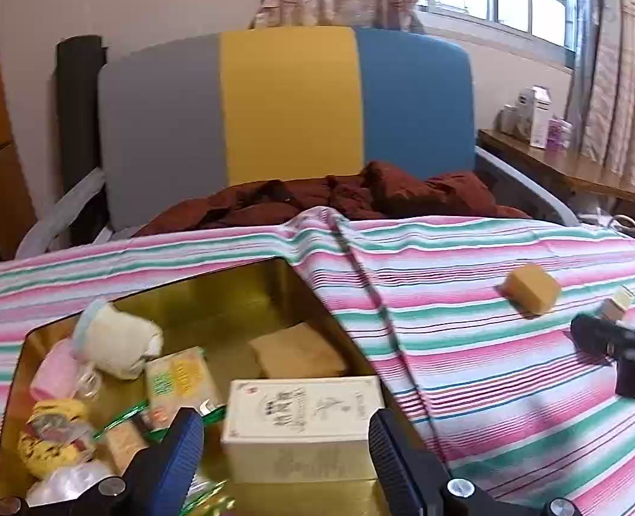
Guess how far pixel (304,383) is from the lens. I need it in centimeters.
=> Roughly 22.6 cm from the viewpoint.
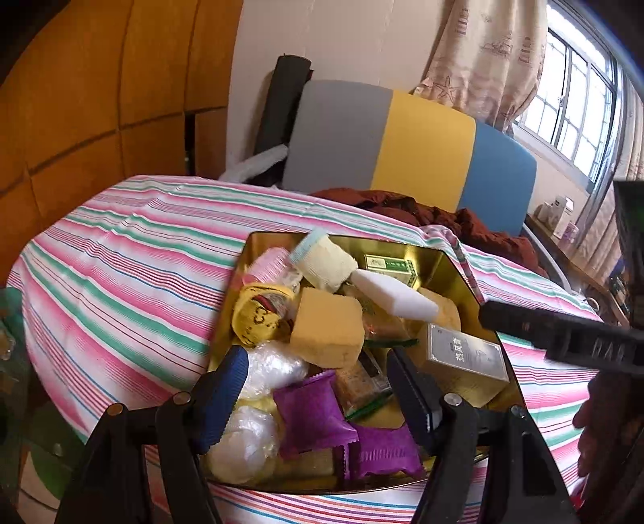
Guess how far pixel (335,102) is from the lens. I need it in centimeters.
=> Roughly 82.2 cm from the viewpoint.
